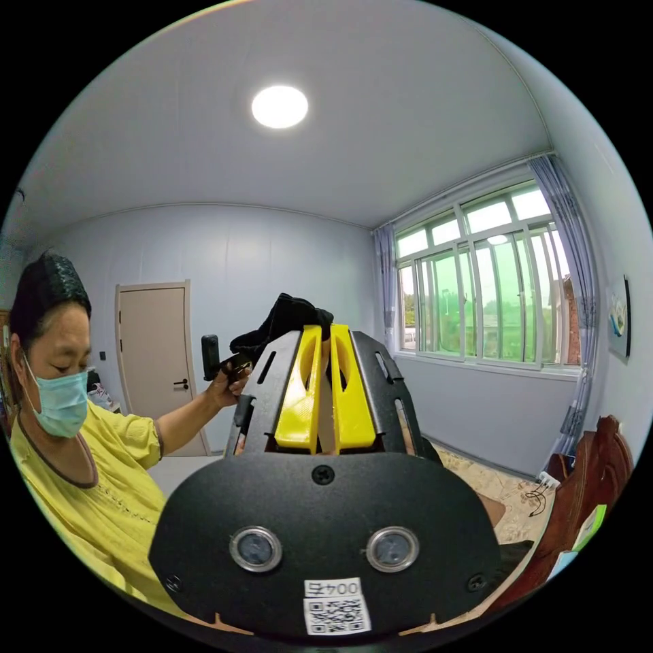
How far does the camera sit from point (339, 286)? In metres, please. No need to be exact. I'd say 3.3 m.
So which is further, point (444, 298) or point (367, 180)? It would be point (444, 298).
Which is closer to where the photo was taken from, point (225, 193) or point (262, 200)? Point (225, 193), by the look of it.
